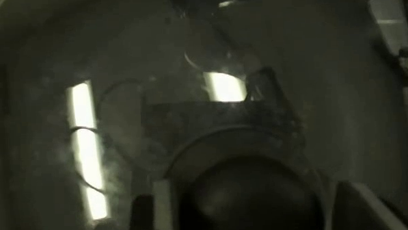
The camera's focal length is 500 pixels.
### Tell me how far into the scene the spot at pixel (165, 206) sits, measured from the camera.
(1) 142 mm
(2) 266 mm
(1) 142 mm

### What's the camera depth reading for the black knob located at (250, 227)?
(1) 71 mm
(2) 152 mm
(2) 152 mm

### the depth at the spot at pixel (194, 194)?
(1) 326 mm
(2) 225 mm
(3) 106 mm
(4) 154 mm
(4) 154 mm

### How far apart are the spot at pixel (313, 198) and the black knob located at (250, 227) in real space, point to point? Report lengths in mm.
22 mm.

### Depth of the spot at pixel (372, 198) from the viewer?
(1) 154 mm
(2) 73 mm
(1) 154 mm

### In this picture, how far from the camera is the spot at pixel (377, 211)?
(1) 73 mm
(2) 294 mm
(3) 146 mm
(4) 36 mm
(3) 146 mm

